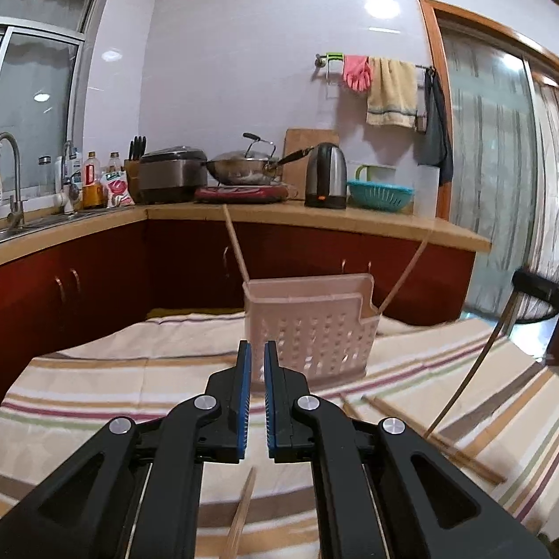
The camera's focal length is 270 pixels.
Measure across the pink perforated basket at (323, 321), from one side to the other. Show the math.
Actual size ≈ 13.7 cm
Opposite edges: (309, 277), (315, 378)
Apparent size = √((315 − 309)² + (378 − 277)²) = 101 px
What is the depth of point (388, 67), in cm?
81.0
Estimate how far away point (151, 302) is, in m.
0.990
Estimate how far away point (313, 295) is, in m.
0.366
